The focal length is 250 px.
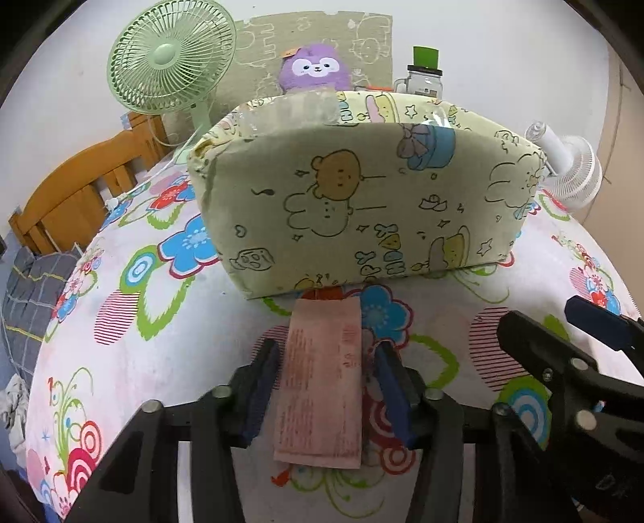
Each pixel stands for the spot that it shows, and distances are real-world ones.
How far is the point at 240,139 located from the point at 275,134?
1.3 centimetres

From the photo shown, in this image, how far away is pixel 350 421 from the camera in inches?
3.92

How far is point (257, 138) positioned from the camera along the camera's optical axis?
0.247 feet

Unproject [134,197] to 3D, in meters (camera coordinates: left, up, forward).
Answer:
(0.309, 0.137, 0.297)

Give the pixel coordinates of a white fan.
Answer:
[572, 173]

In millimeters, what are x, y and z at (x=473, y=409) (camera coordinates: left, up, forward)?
(-53, -46, 68)

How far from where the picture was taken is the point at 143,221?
237mm

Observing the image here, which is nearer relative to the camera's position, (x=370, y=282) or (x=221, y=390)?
(x=221, y=390)

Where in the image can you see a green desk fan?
[169, 56]

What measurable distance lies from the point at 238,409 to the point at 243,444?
0.041ft

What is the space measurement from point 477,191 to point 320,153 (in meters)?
0.08

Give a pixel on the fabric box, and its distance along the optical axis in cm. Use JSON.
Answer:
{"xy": [362, 201], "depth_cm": 10.3}

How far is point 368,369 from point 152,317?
0.497 ft

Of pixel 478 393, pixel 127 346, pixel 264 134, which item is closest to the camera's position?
pixel 264 134

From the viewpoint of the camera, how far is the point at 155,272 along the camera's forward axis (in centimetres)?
17.6

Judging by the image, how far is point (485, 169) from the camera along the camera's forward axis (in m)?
0.09

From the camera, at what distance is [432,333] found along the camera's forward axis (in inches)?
5.11

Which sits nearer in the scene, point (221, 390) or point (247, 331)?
point (221, 390)

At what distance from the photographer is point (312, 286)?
144 millimetres

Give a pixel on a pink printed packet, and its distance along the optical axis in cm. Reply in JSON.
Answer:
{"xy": [322, 382], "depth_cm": 11.2}

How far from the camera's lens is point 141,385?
0.373ft
